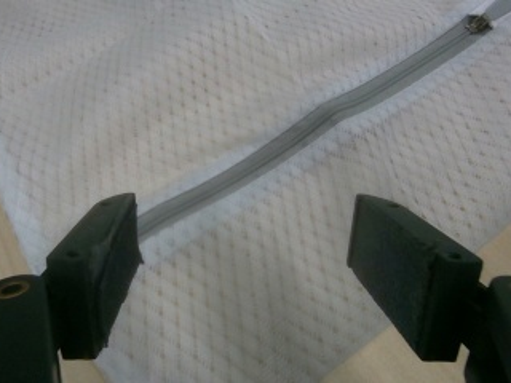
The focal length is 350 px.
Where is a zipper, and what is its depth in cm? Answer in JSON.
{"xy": [350, 104], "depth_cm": 16.6}
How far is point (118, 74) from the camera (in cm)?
18.5
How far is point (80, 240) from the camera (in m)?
0.072
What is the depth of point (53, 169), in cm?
16.3
